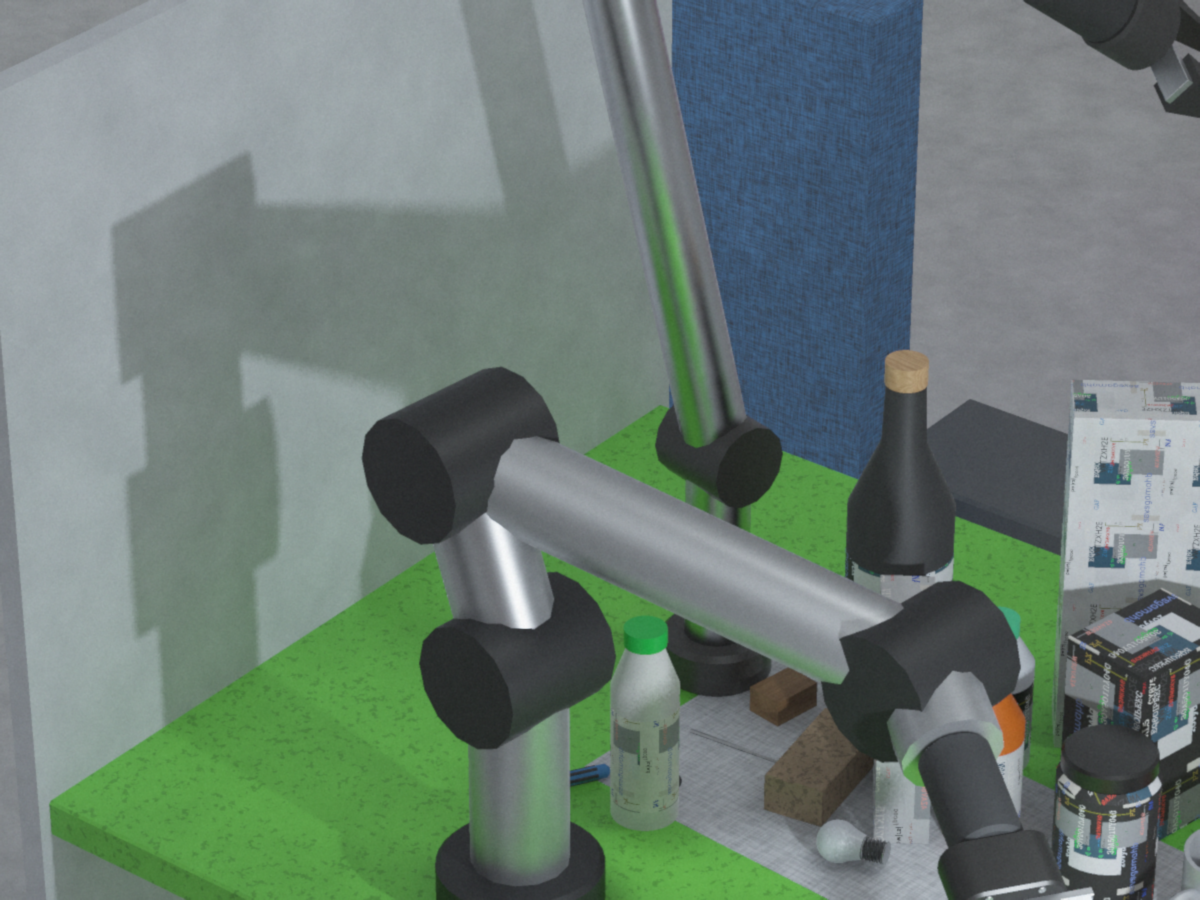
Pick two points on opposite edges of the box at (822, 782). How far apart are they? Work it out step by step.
Real size ≈ 5.3 cm
Edge pixels: (787, 751), (843, 801)
Apparent size = sqrt((843 - 787)^2 + (801 - 751)^2) = 75 px
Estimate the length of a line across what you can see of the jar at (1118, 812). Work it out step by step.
Real size ≈ 6.9 cm
Edge pixels: (1054, 808), (1159, 816)
Apparent size = sqrt((1159 - 1054)^2 + (816 - 808)^2) = 105 px
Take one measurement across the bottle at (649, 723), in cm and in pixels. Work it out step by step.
Real size ≈ 4.7 cm
Edge pixels: (610, 723), (679, 723)
Apparent size = 679 - 610 = 69 px
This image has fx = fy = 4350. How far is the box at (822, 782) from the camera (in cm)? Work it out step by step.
Depth = focal length * real size / apparent size = 4350 * 5.3 / 75 = 307.4 cm
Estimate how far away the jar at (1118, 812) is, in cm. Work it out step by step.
Depth = focal length * real size / apparent size = 4350 * 6.9 / 105 = 285.9 cm
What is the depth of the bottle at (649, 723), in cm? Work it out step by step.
Depth = focal length * real size / apparent size = 4350 * 4.7 / 69 = 296.3 cm
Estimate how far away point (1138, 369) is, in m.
5.279
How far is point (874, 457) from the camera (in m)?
3.018
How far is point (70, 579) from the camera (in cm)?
299.6
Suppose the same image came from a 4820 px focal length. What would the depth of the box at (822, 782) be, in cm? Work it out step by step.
Depth = focal length * real size / apparent size = 4820 * 5.3 / 75 = 340.6 cm
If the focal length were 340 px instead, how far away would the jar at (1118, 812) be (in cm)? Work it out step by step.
Depth = focal length * real size / apparent size = 340 * 6.9 / 105 = 22.3 cm
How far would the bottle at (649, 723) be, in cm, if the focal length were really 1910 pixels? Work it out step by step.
Depth = focal length * real size / apparent size = 1910 * 4.7 / 69 = 130.1 cm
